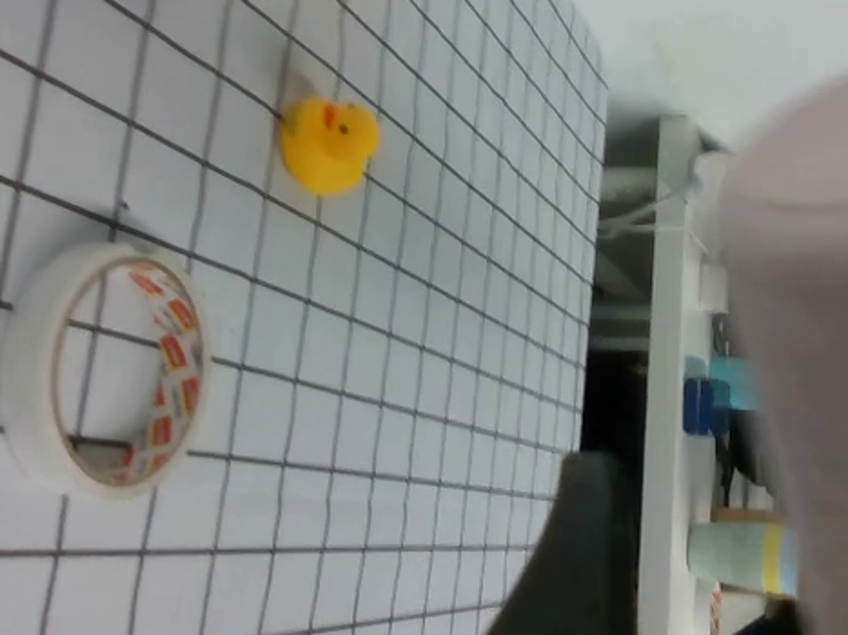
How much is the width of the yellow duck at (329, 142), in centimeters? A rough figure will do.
approximately 5 cm
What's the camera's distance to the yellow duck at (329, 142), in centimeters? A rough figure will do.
approximately 51 cm
